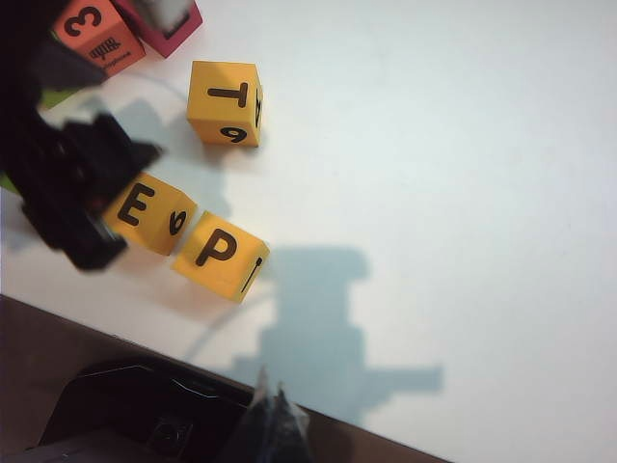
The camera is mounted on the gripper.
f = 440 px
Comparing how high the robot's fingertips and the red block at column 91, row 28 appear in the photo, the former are lower.
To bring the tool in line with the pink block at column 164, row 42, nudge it left.
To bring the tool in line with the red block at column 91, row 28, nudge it left.
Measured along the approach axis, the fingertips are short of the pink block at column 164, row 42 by 35 centimeters.
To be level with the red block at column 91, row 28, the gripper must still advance 32 centimeters.
